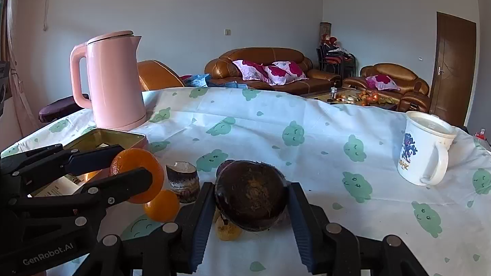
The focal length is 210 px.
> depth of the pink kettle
~39.5 cm
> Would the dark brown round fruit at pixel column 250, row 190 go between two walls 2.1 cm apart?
no
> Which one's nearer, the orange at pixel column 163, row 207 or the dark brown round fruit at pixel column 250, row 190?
the dark brown round fruit
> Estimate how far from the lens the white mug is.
~21.1 cm
